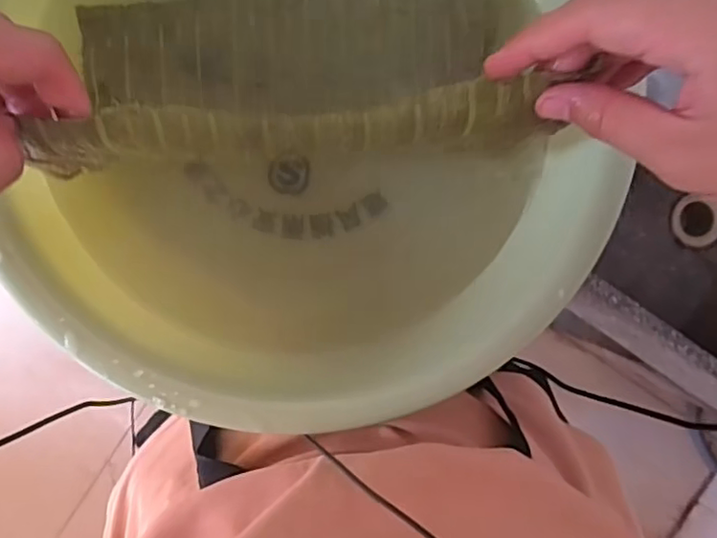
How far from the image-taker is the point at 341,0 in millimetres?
335

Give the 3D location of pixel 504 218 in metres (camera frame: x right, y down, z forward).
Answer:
(0.089, -0.032, 0.374)

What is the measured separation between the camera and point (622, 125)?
230mm

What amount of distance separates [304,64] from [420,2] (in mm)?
78

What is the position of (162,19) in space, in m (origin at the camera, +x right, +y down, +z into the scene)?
(-0.113, -0.144, 0.325)

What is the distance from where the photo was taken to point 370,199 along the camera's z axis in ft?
1.298

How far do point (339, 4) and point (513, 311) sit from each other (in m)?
0.198

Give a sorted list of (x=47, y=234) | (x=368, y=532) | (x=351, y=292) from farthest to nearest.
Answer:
(x=351, y=292) > (x=47, y=234) > (x=368, y=532)

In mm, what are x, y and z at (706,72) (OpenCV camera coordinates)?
(110, -63, 197)

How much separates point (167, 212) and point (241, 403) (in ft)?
0.441

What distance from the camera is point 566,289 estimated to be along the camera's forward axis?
1.035 feet

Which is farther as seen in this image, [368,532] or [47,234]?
[47,234]

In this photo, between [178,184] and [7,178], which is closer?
[7,178]

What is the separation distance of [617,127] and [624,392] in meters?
1.330

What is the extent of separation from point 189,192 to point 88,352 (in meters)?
0.130

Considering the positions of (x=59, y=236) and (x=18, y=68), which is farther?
(x=59, y=236)

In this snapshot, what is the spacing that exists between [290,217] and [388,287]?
0.079 metres

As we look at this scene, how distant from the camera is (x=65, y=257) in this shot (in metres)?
0.310

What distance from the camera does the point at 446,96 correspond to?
0.261 metres

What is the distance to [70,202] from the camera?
32.9cm

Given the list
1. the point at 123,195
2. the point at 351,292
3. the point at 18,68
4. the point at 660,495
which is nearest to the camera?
the point at 18,68

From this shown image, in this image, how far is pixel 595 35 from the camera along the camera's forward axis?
0.689ft

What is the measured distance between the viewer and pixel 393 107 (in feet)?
0.860
